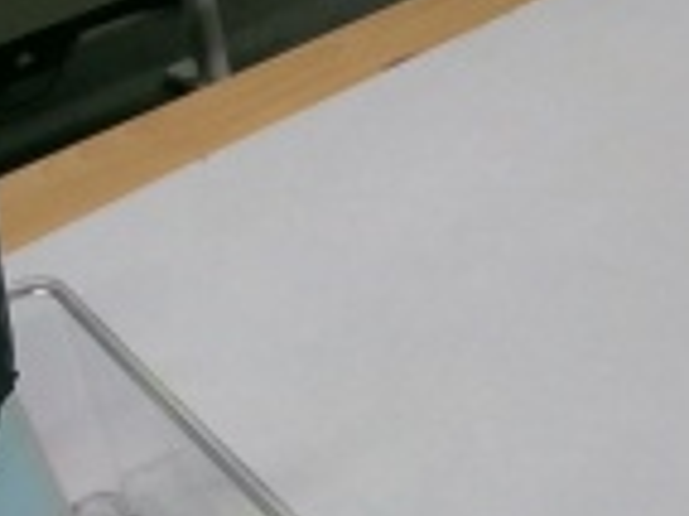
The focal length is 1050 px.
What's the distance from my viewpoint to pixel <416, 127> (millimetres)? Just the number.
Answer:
460
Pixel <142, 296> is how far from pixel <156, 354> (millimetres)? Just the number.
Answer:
35
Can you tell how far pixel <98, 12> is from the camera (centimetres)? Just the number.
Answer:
232.8
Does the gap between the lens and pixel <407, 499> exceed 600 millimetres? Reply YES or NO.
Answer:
NO.
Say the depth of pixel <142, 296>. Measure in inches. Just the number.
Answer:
15.0
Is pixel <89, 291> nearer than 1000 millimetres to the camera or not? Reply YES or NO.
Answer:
YES.
